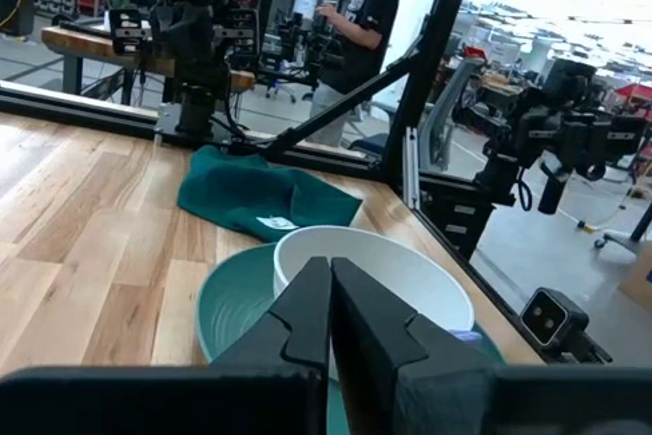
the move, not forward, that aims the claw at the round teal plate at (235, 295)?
63 millimeters left / 144 millimeters down
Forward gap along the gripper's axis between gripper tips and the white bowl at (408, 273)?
242 millimeters
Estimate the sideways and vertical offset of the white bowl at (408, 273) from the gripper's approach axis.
87 millimeters right / 132 millimeters down
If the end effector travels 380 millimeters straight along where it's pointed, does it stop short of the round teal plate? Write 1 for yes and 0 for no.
0
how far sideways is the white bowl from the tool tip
87 millimeters right
